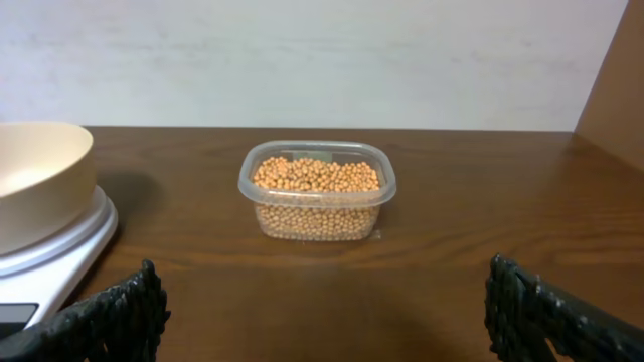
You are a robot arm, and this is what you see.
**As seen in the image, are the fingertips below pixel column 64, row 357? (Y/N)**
N

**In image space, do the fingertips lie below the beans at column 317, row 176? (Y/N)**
Y

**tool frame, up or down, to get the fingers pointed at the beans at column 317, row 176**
down

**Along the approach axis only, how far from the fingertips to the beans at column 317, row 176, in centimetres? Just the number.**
25.9

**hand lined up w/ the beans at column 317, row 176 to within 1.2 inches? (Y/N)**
N

